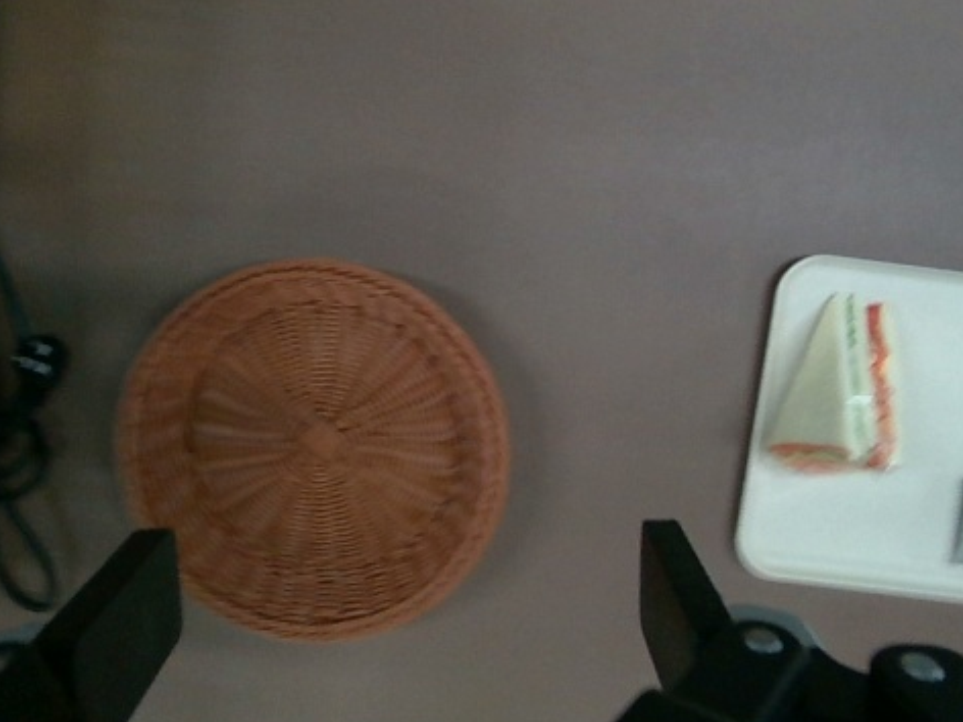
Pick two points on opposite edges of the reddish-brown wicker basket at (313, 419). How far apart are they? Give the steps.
Physical size ≈ 29.2 cm
Opposite edges: (204, 290), (431, 607)
Size in the image = √((431 − 204)² + (607 − 290)²) = 390 px
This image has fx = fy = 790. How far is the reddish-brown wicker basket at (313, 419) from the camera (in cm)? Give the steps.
Distance = focal length × physical size ÷ size in the image = 790 × 29.2 ÷ 390 = 59.1 cm
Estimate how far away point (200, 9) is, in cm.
61.7
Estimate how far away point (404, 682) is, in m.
0.66
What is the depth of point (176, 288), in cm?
63.4
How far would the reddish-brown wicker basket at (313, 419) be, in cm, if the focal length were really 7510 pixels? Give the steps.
Distance = focal length × physical size ÷ size in the image = 7510 × 29.2 ÷ 390 = 562.3 cm
